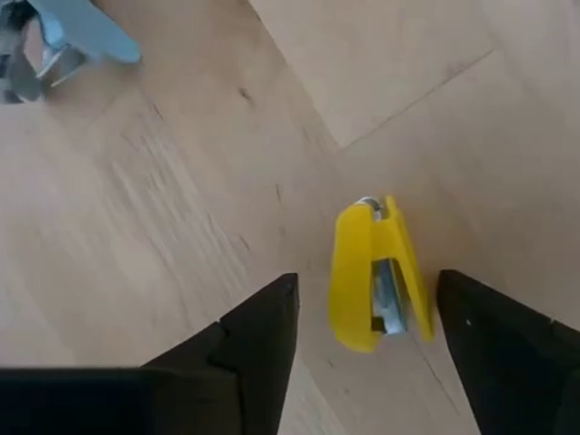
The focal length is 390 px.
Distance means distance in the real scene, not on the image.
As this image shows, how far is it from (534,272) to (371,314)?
0.043m

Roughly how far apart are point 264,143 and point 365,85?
33mm

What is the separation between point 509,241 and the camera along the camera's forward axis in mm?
93

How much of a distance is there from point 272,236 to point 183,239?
0.107 ft

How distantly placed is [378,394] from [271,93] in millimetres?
94

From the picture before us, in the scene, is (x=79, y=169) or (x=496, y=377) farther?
(x=79, y=169)

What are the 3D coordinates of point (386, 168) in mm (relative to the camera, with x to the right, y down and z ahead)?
(26, -13, 103)

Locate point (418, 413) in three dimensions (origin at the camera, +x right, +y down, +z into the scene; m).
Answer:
(0.038, 0.058, 0.112)

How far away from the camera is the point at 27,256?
0.537ft

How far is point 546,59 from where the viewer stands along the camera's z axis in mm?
84

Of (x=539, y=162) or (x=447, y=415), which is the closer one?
(x=539, y=162)

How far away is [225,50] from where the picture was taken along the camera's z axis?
0.376 ft

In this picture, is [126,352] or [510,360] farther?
[126,352]

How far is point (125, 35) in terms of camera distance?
0.397 feet

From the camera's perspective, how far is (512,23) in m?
0.085

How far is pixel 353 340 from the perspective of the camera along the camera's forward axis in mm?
96

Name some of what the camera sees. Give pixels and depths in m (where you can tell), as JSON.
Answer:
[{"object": "grey-blue remover", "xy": [27, 42]}, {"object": "small yellow claw-like stapler remover", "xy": [377, 278], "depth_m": 0.101}]

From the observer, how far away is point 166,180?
5.16 inches
